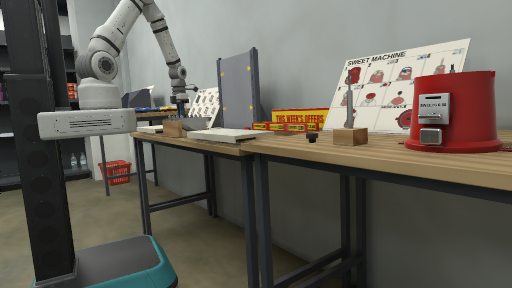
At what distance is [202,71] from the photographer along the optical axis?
235.3cm

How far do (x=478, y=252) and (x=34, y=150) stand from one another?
1492mm

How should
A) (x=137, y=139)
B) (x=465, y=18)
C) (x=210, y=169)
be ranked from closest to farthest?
(x=465, y=18)
(x=137, y=139)
(x=210, y=169)

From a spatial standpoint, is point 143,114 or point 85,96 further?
point 143,114

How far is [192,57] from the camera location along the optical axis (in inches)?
96.95

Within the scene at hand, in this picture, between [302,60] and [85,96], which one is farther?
[302,60]

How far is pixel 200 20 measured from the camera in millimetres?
2284

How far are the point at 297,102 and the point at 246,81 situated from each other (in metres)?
0.29

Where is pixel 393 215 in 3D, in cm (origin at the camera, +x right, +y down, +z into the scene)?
(54.7, 28.4, 120.8)

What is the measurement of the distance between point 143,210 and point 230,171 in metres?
0.66

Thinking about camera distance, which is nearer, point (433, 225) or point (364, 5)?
point (433, 225)

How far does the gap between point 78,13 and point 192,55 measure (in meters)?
2.23

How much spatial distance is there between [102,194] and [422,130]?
3.35 meters

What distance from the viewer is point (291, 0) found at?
151.4 cm

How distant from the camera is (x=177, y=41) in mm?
2659

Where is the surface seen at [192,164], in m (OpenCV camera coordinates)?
(-0.566, 0.183, 2.710)

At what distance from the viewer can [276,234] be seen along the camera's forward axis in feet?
6.03

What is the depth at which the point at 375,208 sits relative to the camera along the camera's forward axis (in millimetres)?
1270

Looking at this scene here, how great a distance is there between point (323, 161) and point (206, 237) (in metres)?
1.54

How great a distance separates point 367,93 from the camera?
3.436 feet

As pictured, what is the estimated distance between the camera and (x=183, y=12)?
2498 millimetres

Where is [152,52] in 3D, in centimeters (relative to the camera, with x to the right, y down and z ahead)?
(-108.8, -96.2, 319.5)

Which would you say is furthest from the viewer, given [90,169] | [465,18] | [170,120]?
[90,169]
